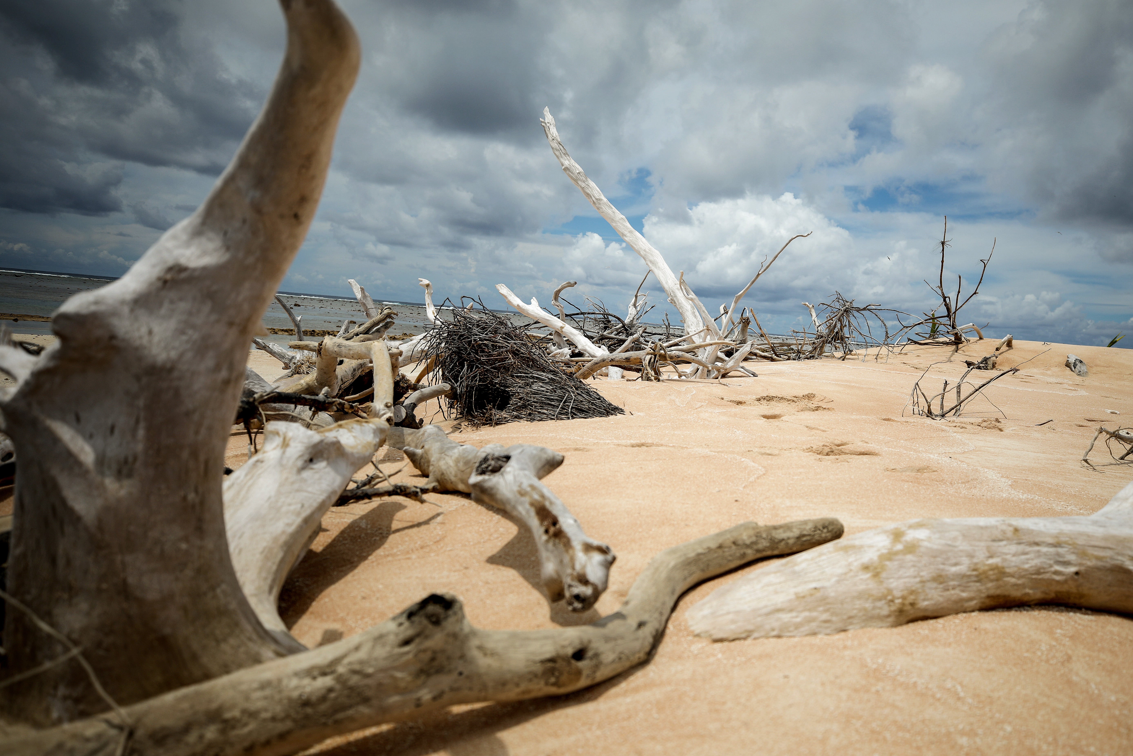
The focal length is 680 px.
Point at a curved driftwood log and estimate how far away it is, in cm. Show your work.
Position in the image: (519, 501)
Opposite edges: (395, 429), (608, 582)
Apparent size = sqrt((608 - 395)**2 + (582 - 429)**2) = 262 px
True size ~ 70.4 cm
Distance from the camera = focal length * true size / apparent size = 680 * 70.4 / 262 = 182.7 cm
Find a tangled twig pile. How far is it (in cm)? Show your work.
Position in the image: (504, 372)
Opposite edges: (426, 334), (622, 412)
Apparent size = sqrt((622 - 426)**2 + (412 - 334)**2) = 211 px
True size ~ 123.0 cm
Distance from the camera = focal length * true size / apparent size = 680 * 123.0 / 211 = 396.4 cm
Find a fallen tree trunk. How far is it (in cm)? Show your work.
Position in the image: (287, 505)
Opposite edges: (247, 600), (336, 425)
Apparent size = sqrt((336 - 247)**2 + (600 - 425)**2) = 196 px
True size ~ 51.4 cm
Distance from the camera = focal length * true size / apparent size = 680 * 51.4 / 196 = 178.3 cm
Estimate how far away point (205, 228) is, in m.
1.218
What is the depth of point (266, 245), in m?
1.244
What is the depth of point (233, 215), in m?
1.219
